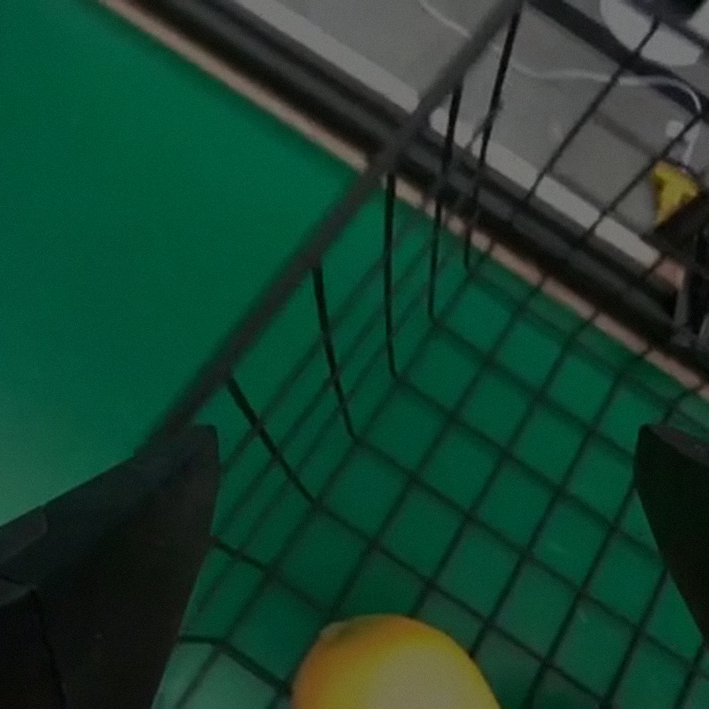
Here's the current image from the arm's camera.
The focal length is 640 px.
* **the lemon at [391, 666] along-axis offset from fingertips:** 1.9 in
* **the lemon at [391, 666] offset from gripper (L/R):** left by 0.4 in
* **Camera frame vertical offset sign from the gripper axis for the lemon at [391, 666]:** down
